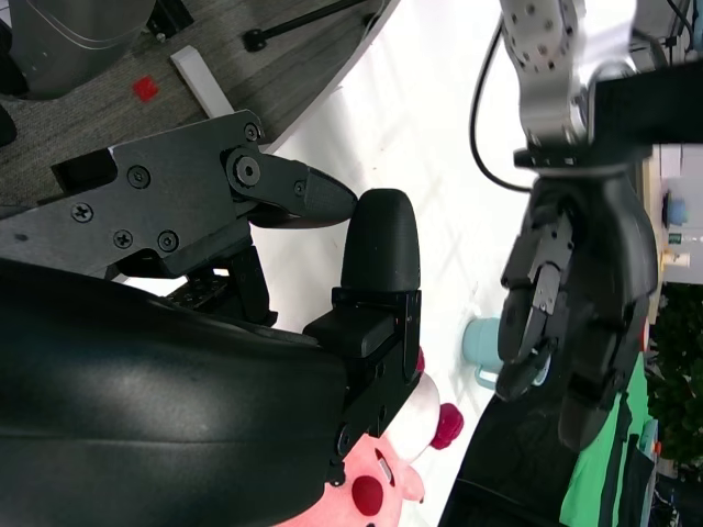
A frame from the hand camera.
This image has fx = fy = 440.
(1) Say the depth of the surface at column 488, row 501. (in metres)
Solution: 0.921
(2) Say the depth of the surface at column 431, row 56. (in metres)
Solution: 0.496
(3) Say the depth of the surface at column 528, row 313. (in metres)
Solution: 0.260
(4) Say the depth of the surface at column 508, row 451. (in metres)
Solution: 0.988
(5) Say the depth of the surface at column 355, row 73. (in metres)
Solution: 0.391
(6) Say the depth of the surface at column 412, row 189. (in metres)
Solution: 0.484
